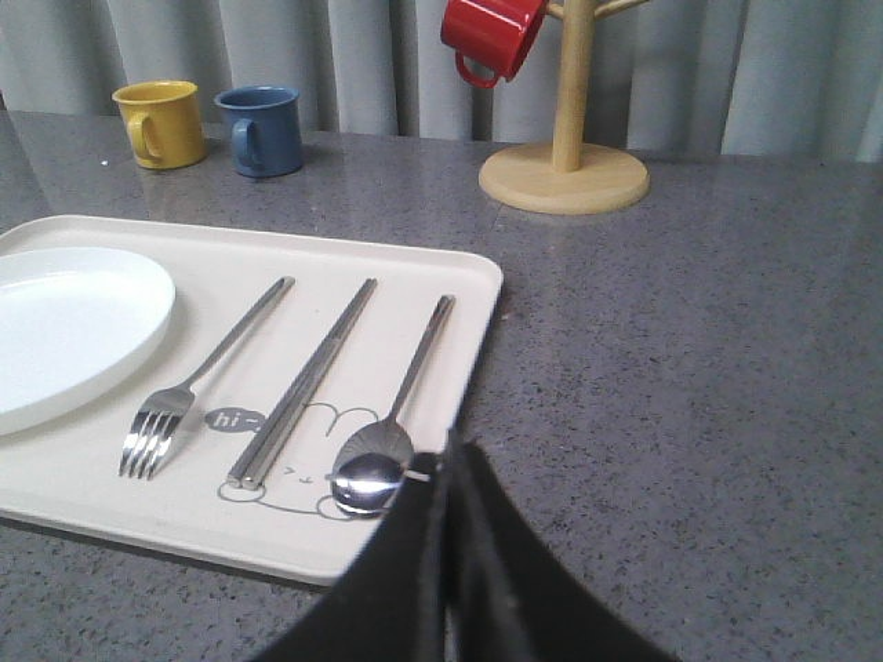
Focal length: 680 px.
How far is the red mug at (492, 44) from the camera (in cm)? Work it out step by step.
True span: about 6.8 cm
Edges: (447, 44), (531, 44)
Span in the image = 531 - 447 = 84 px
Distance = focal length * true span / span in the image = 680 * 6.8 / 84 = 55.0 cm
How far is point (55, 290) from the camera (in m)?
0.452
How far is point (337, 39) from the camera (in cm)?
70.4
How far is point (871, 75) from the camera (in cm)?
61.1
